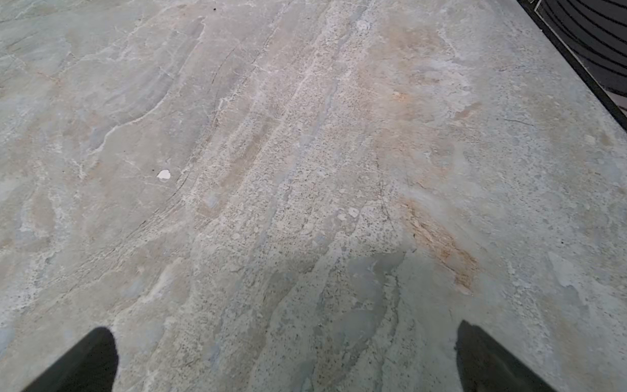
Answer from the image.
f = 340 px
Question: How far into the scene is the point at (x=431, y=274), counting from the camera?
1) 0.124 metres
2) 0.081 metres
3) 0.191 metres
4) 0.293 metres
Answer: 3

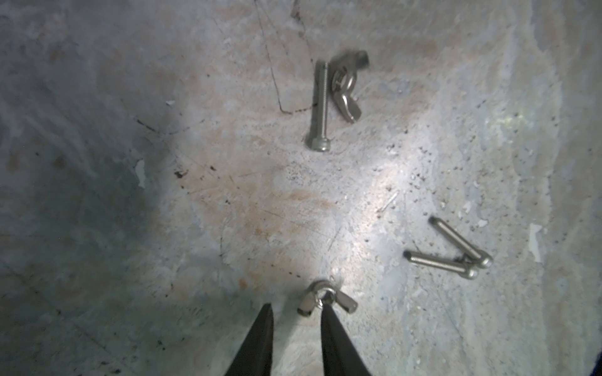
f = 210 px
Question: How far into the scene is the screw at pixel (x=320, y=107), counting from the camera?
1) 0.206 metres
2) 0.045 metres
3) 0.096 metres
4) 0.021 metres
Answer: 3

